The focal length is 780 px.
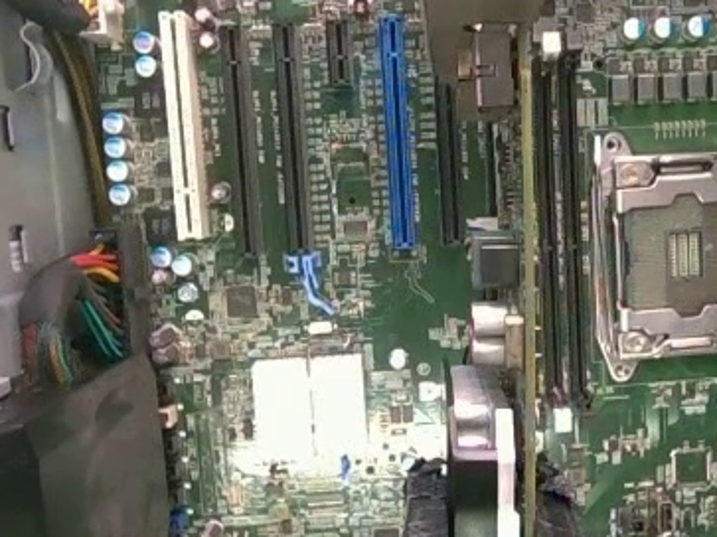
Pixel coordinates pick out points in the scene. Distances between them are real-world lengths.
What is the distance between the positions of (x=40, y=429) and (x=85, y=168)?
13.0cm

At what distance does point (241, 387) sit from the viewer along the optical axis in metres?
0.325

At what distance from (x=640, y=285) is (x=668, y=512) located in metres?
0.097

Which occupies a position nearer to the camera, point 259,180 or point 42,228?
point 42,228

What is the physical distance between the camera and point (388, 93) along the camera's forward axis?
0.300 meters

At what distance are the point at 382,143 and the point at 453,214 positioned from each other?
4.0 centimetres

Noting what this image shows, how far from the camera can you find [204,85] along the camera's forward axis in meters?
0.312

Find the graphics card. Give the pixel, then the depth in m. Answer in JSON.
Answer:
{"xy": [490, 429], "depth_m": 0.137}

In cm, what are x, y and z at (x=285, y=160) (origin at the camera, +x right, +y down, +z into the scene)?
(-2.8, -4.3, 31.3)

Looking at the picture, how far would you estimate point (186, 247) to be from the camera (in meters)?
0.319

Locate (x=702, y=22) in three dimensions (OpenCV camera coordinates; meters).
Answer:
(0.136, -0.098, 0.293)

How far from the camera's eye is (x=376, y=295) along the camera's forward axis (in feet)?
1.045

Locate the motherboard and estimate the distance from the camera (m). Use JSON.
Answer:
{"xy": [311, 291], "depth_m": 0.307}

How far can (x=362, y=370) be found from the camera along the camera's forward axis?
1.046 feet

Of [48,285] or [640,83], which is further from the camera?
[640,83]

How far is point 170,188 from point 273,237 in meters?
0.045

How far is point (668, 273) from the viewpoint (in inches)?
12.16

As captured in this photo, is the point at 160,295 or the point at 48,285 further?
the point at 160,295

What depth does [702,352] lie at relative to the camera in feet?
1.017
